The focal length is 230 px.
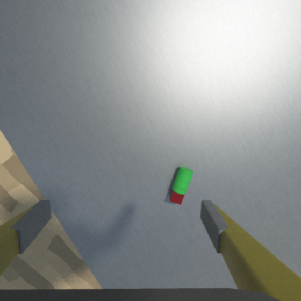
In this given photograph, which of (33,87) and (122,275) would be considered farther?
(122,275)

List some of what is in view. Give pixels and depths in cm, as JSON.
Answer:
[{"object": "plug", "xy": [180, 185], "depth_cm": 24.4}]

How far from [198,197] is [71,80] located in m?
0.19

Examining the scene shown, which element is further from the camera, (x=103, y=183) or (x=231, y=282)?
(x=231, y=282)

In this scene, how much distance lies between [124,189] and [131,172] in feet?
0.07

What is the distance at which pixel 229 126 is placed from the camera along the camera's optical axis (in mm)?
249

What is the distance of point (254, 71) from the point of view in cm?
24.0

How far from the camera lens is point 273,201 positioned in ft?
0.87

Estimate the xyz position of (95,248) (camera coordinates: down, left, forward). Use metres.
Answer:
(0.116, 0.065, 0.272)

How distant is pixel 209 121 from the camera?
24.8 cm

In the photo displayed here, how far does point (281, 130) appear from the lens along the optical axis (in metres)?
0.25

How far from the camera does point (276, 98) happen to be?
245mm

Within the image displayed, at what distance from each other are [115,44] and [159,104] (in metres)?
0.07

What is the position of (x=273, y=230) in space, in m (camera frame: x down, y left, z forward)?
(0.095, -0.146, 0.273)

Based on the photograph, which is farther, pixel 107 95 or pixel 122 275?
pixel 122 275

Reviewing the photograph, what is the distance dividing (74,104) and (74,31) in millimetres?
71

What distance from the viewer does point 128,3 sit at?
226mm

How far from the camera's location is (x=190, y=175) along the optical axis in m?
0.24
